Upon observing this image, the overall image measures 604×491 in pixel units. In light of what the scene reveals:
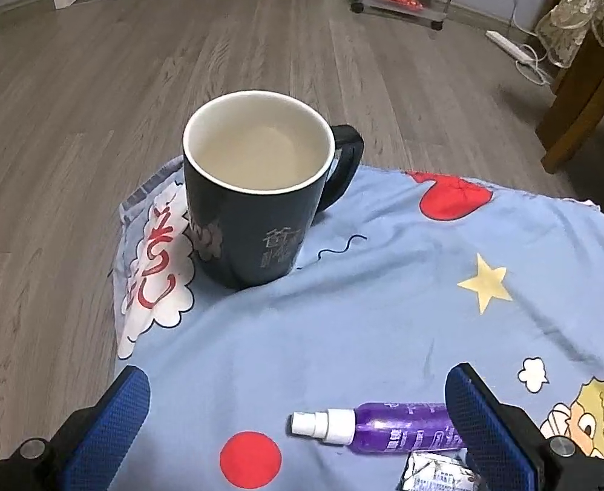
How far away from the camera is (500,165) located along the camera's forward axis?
75.7cm

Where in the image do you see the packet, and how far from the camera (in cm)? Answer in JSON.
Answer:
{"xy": [435, 481], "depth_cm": 19.9}

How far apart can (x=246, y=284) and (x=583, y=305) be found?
32.3 cm

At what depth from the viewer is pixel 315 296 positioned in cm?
26.2

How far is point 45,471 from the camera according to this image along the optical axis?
5.4 cm

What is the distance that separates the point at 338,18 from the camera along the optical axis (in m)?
1.074

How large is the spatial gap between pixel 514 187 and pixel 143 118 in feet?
2.664

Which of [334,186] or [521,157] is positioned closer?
[334,186]

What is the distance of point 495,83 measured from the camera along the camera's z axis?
99.0 centimetres

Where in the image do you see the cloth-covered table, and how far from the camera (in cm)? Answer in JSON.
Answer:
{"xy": [362, 309], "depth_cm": 26.4}

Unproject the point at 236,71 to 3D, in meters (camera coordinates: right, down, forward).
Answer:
(-0.155, -0.424, 0.824)

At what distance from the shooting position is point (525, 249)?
1.041 ft

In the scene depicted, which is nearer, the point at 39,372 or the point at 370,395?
the point at 370,395

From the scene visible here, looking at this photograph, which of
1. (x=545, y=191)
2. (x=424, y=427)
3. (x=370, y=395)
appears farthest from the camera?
(x=545, y=191)

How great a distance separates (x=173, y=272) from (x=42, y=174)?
0.569 metres

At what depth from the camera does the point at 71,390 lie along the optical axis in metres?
0.413

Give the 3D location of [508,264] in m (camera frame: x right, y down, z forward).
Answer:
(0.188, 0.014, 0.301)

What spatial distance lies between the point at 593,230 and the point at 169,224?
456 mm

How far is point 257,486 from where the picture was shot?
188mm

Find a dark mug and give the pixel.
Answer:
[256,187]
